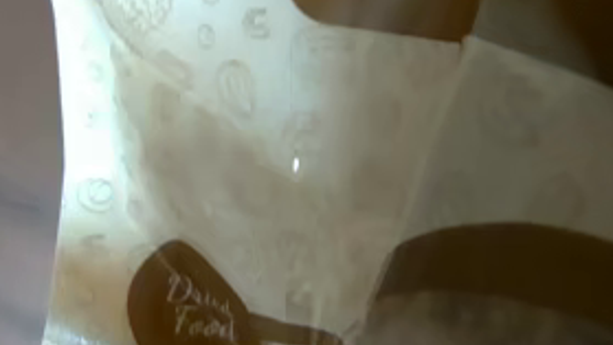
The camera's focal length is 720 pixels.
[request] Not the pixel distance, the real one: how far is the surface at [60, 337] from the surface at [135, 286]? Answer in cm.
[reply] 3.3 cm
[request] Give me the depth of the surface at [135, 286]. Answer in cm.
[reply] 26.7 cm
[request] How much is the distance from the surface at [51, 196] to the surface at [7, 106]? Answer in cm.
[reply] 3.5 cm
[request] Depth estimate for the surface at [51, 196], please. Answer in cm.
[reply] 26.7 cm
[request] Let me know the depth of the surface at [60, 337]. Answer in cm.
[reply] 27.0 cm
